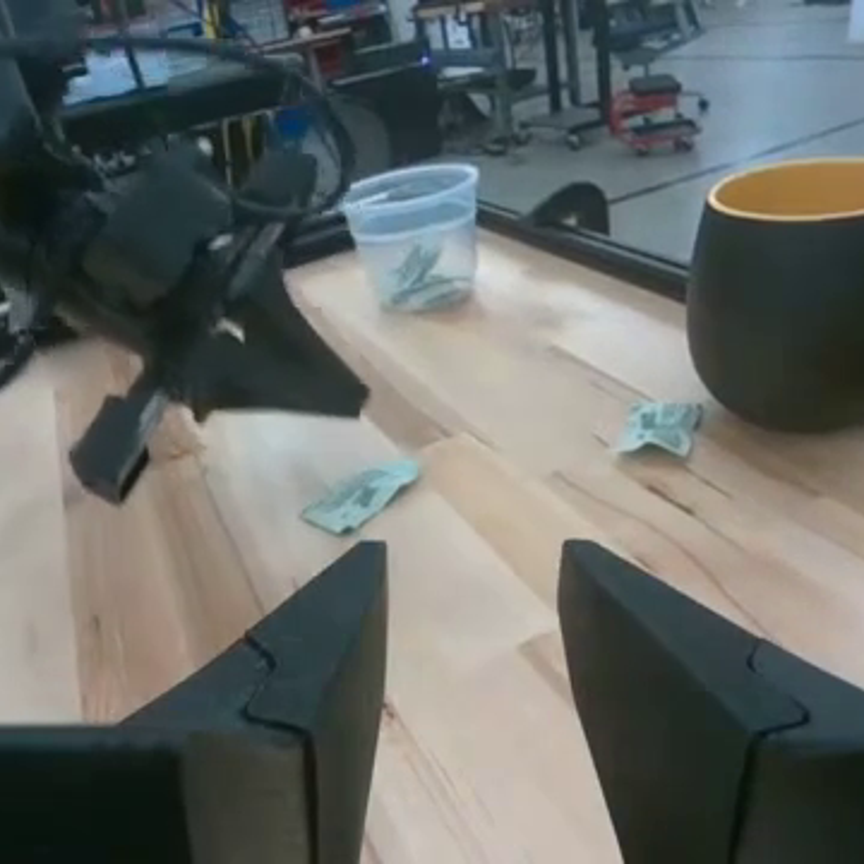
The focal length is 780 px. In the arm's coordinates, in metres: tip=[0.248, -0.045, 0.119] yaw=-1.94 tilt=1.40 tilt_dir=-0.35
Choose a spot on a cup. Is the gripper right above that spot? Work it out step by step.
Cup: pixel (817, 286)
Where the gripper would land: below the picture
Offset right in the picture ≈ 0.150 m
Offset up in the picture ≈ 0.214 m
Picture right, in the arm's axes = (cos(yaw), sin(yaw)) = (cos(-1.94), sin(-1.94)) = (-0.361, -0.933)
Picture up, in the arm's axes = (-sin(yaw), cos(yaw)) = (0.933, -0.361)
Move = offset right × picture right + offset up × picture up = 0.150 × (-0.361, -0.933) + 0.214 × (0.933, -0.361) = (0.146, -0.217) m
Goal = tip + move = (0.248, -0.045) + (0.146, -0.217) = (0.394, -0.262) m
Length of the move = √(0.146² + (-0.217)²) = 0.262 m
Lined up (within 0.02 m)? 0.262 ≥ 0.02, so no
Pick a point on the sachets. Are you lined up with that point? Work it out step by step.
Sachets: pixel (361, 495)
Where the gripper would land: below the picture
Offset right in the picture ≈ -0.052 m
Offset up in the picture ≈ 0.236 m
Picture right, in the arm's axes = (cos(yaw), sin(yaw)) = (cos(-1.94), sin(-1.94)) = (-0.361, -0.933)
Picture up, in the arm's axes = (-sin(yaw), cos(yaw)) = (0.933, -0.361)
Move = offset right × picture right + offset up × picture up = -0.052 × (-0.361, -0.933) + 0.236 × (0.933, -0.361) = (0.239, -0.037) m
Goal = tip + move = (0.248, -0.045) + (0.239, -0.037) = (0.487, -0.082) m
Length of the move = √(0.239² + (-0.037)²) = 0.242 m
Lined up (within 0.02 m)? 0.242 ≥ 0.02, so no
